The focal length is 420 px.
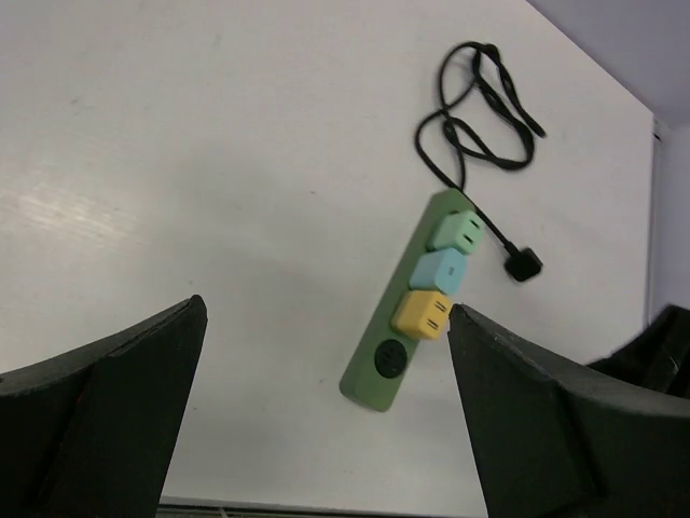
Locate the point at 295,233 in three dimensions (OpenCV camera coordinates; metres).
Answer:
(-0.045, -0.026, 0.399)

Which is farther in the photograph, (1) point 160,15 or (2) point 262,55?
(2) point 262,55

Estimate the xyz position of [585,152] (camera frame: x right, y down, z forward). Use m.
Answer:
(0.374, -0.168, 0.644)

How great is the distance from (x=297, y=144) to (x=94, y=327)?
0.773 ft

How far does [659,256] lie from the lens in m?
0.757

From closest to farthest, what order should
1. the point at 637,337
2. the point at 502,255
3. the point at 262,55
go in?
1. the point at 637,337
2. the point at 262,55
3. the point at 502,255

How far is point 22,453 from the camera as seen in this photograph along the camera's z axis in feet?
0.217

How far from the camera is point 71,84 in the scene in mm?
321

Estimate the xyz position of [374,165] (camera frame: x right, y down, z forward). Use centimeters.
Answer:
(3.3, -10.2, 45.0)

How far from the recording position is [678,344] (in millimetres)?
215

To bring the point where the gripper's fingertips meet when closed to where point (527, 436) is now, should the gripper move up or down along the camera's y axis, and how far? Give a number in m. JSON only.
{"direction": "down", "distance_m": 0.018}

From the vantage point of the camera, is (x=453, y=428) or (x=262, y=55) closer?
(x=262, y=55)

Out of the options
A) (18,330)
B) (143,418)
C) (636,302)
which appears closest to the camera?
(143,418)

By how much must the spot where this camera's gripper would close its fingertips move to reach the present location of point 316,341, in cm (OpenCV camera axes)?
(-1.9, 5.7, 24.8)

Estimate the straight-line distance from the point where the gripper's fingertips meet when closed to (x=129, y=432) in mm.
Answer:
71

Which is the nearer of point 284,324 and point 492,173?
point 284,324

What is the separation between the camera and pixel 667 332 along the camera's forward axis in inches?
8.63

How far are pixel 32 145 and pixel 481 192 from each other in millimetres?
454

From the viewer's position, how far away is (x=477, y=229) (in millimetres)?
408

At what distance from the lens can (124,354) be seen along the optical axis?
9.6 cm

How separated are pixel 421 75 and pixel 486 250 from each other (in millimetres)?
224

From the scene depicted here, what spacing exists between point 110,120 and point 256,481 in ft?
1.051

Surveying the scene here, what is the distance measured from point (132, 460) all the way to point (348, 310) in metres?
0.322

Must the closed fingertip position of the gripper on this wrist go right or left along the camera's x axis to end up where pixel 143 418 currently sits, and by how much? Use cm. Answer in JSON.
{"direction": "left", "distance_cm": 4.4}

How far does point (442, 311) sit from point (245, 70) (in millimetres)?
286

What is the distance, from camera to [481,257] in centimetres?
51.2

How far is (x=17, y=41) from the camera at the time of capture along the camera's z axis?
307mm
